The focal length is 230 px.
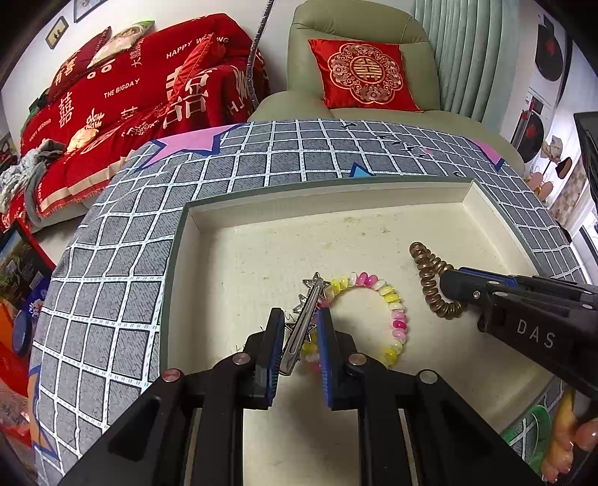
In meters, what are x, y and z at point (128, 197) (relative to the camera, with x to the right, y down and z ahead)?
(-0.214, -0.073, 0.220)

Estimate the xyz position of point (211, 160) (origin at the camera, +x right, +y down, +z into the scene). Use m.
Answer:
(-0.115, -0.122, 0.262)

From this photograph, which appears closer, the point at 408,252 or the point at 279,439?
the point at 279,439

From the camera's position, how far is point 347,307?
14.2 centimetres

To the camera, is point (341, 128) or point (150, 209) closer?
point (150, 209)

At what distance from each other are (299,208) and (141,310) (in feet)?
0.501

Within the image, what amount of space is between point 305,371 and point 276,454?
0.054 metres

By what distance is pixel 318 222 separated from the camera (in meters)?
0.190

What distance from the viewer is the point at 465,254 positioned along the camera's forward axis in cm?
17.0

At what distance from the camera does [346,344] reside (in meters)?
0.089

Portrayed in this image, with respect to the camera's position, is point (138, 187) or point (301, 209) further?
point (138, 187)

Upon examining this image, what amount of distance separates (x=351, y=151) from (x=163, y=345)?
0.285 metres

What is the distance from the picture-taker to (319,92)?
0.761 metres

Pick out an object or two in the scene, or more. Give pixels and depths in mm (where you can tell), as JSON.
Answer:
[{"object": "bronze spiral hair tie", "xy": [430, 280]}, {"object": "shallow cream tray", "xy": [209, 239], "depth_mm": 178}, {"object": "silver star hair clip", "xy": [307, 310], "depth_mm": 128}, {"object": "grey grid-pattern cloth", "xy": [123, 239], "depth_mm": 187}]

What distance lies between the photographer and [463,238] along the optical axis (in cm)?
18.2

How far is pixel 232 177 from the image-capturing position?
9.36 inches

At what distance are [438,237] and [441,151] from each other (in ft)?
0.717

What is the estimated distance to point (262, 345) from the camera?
0.082 m
